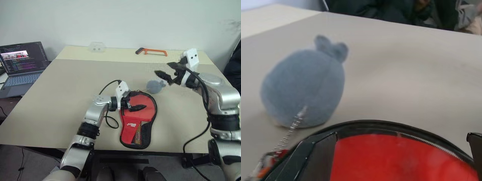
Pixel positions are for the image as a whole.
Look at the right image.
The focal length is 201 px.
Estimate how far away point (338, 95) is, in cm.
21.8
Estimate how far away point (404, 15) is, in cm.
86.8
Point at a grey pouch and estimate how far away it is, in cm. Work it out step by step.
Pixel: (303, 95)
Edges: (287, 127), (321, 35)
Span in the image = sqrt((321 - 287)^2 + (127 - 35)^2) = 98 px
Physical span: about 10.2 cm
Distance = focal length * physical span / span in the image = 201 * 10.2 / 98 = 20.9 cm
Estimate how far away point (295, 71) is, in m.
0.192
